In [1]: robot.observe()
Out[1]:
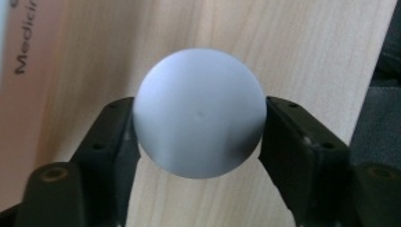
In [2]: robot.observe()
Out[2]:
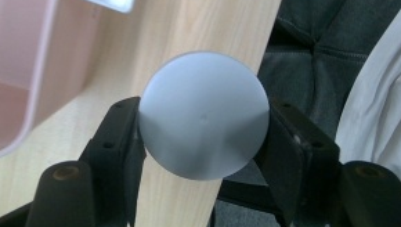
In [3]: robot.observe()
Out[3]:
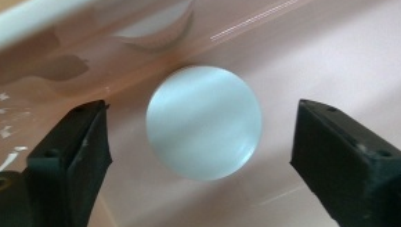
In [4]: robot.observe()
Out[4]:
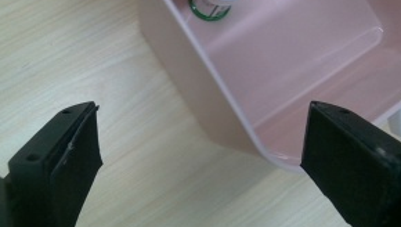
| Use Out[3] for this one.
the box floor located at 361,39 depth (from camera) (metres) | 0.162 |
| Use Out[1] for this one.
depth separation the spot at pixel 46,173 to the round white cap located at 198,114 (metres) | 0.023 |
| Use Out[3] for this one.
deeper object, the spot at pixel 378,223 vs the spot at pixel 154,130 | spot at pixel 154,130 |
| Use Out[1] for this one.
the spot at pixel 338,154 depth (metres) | 0.075 |
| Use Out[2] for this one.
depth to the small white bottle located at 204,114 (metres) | 0.092 |
